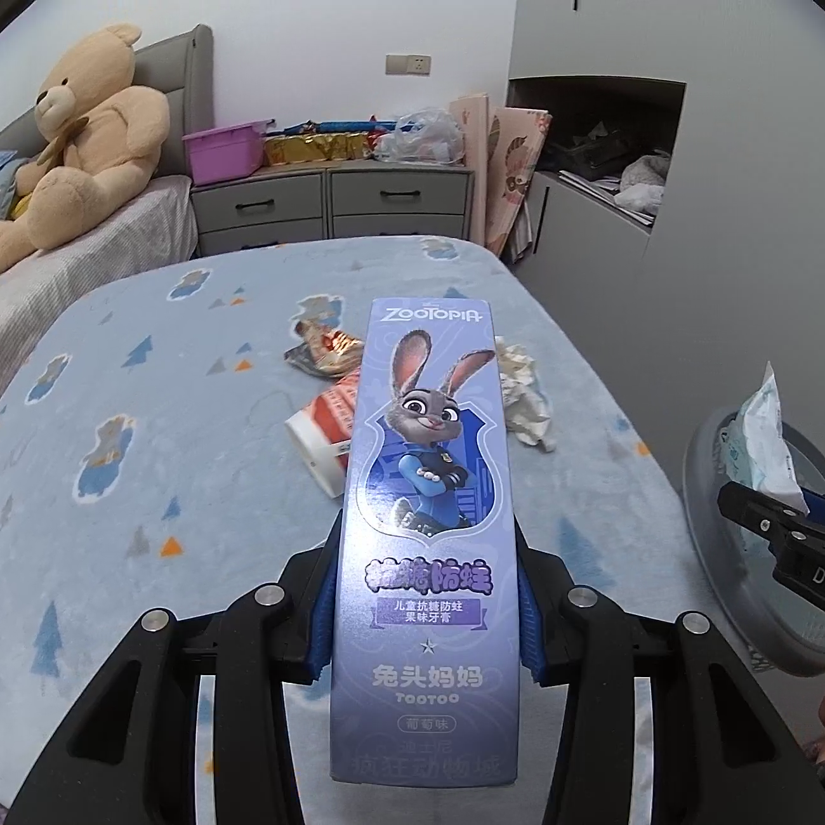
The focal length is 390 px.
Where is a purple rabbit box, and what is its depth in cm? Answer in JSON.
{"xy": [424, 674], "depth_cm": 7.5}
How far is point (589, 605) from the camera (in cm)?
7.3
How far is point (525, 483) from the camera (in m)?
0.248
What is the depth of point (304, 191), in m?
1.020
